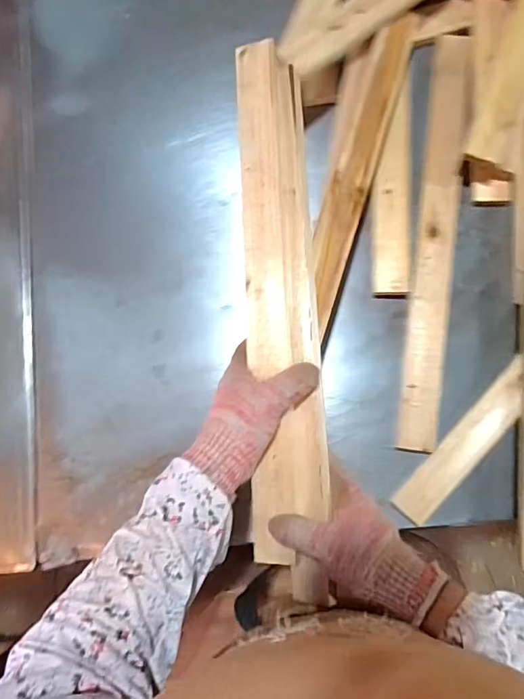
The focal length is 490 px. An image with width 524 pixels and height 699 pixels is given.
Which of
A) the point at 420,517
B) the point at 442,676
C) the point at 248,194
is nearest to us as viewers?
the point at 442,676

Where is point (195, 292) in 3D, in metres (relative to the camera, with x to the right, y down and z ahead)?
(-0.081, -0.069, 0.596)

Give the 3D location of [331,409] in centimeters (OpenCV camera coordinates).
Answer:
(8.1, 7.0, 57.2)

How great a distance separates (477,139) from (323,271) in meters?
0.227

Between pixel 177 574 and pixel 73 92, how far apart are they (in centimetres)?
58.2

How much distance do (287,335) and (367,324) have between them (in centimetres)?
15.9

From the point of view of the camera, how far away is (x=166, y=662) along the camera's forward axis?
0.368 metres

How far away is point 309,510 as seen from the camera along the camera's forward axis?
43.0cm

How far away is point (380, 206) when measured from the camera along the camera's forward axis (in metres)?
0.574

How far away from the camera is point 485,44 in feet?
1.885

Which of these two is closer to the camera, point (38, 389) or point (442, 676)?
point (442, 676)

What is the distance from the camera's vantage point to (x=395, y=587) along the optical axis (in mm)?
394

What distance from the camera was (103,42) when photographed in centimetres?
63.4

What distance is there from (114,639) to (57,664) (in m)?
0.039

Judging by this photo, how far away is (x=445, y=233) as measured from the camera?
0.563m

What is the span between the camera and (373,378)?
1.895 feet

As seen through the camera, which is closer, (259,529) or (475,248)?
(259,529)

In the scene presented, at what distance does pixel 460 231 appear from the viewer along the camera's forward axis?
0.577 meters

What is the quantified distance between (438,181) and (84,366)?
469 mm

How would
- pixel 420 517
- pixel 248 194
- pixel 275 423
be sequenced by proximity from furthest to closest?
pixel 420 517
pixel 248 194
pixel 275 423

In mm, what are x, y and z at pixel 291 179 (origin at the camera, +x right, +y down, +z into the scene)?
(28, -162, 469)

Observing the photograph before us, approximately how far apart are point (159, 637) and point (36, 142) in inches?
22.53
